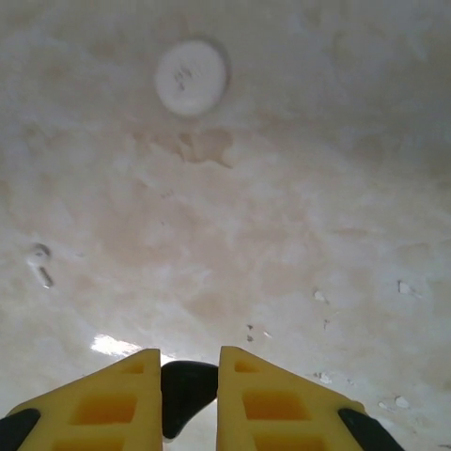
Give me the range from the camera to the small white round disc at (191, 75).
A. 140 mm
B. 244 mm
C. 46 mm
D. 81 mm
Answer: B
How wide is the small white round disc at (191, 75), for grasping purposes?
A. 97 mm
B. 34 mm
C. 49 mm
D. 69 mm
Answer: C
